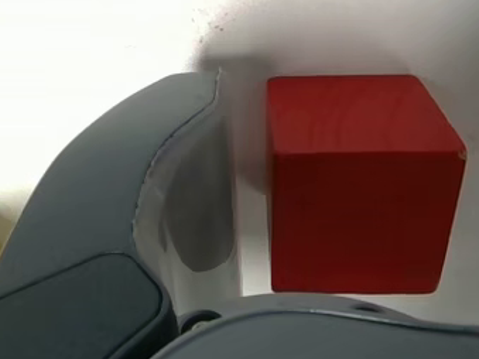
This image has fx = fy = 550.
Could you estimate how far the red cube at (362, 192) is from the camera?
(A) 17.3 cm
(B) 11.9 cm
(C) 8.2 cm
B
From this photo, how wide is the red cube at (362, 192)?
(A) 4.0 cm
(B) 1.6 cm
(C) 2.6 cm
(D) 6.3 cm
A
